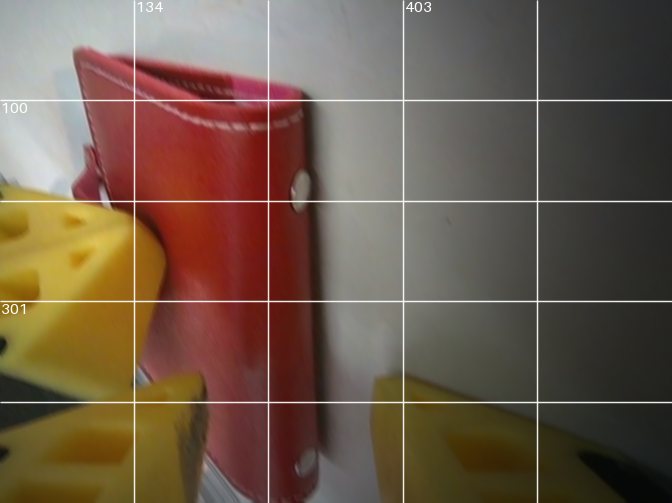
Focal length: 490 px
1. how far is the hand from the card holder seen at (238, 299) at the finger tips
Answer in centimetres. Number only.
2.2
